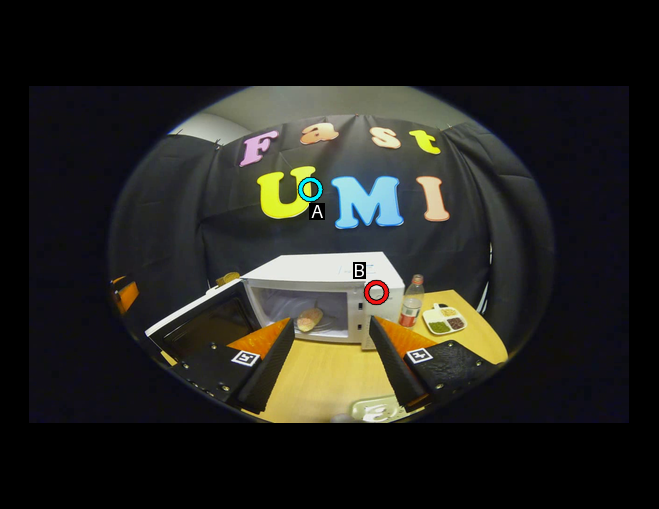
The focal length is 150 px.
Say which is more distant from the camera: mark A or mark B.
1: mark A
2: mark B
1
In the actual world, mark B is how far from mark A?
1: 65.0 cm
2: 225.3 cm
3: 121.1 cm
1
